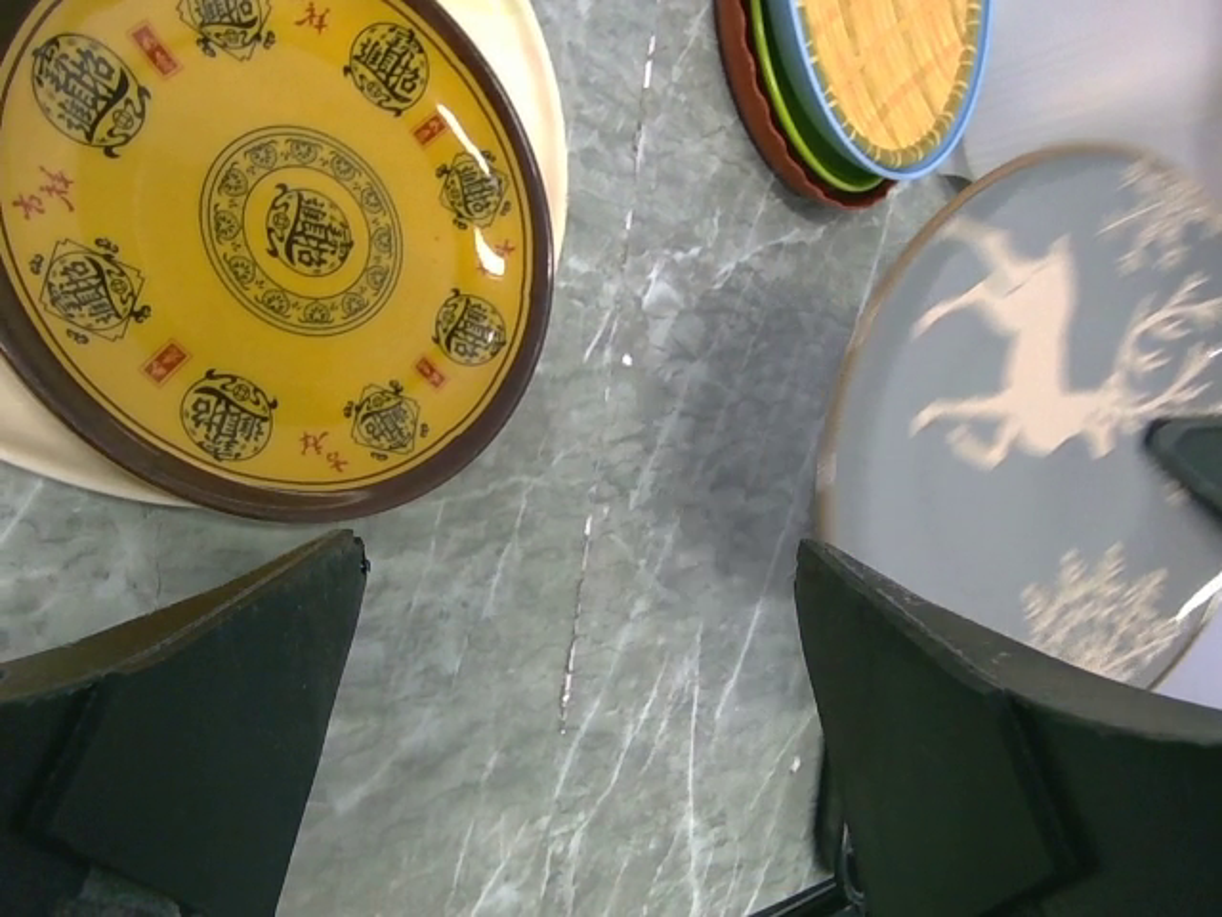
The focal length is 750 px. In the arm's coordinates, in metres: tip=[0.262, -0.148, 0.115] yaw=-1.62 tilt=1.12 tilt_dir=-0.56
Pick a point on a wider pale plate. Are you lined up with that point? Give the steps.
Wider pale plate: at (1045, 319)
Spot straight below the gripper: (342, 525)
Gap right in the picture ≈ 0.190 m
Gap up in the picture ≈ 0.071 m
Picture right, in the arm's axes = (cos(yaw), sin(yaw)) = (cos(-1.62), sin(-1.62)) = (-0.049, -0.999)
Picture up, in the arm's axes = (-sin(yaw), cos(yaw)) = (0.999, -0.049)
Move = gap right · picture right + gap up · picture up = 0.190 · (-0.049, -0.999) + 0.071 · (0.999, -0.049) = (0.062, -0.193) m
Target = tip + move = (0.262, -0.148) + (0.062, -0.193) = (0.324, -0.341) m
Distance to move = √(0.062² + (-0.193)²) = 0.203 m
Lined up (within 0.02 m)? 0.203 ≥ 0.02, so no
